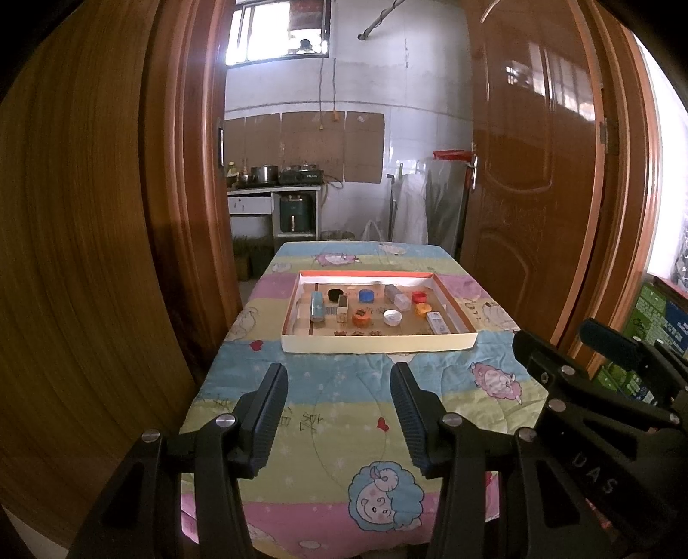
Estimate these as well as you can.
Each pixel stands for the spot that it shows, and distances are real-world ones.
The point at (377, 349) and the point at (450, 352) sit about 12 cm from each other.
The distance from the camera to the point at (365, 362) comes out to 37 cm.
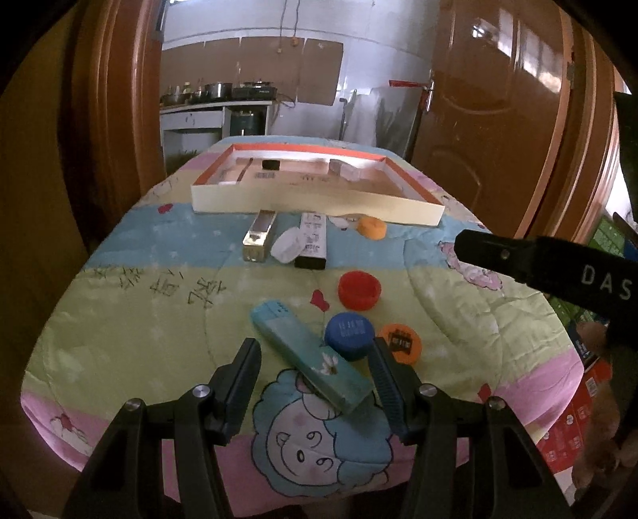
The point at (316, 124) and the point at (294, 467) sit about 230 cm from each other.
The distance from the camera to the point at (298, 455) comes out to 9 cm.
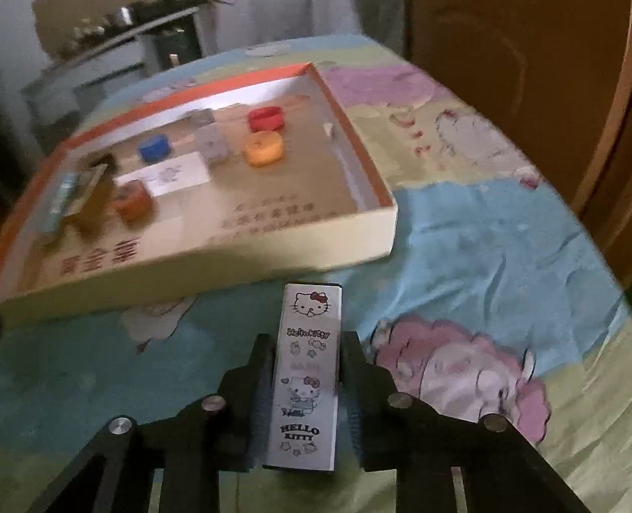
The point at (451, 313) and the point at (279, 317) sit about 8 cm from each other.
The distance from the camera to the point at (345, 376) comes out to 10 cm.
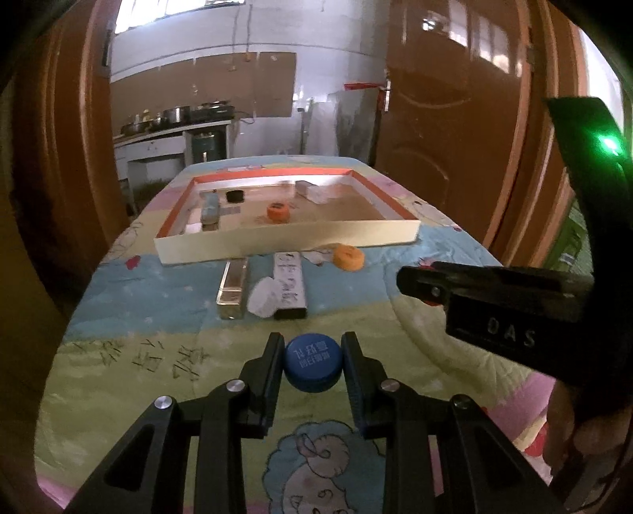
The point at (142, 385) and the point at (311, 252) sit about 20 cm from each other.
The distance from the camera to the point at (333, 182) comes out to 44 cm.
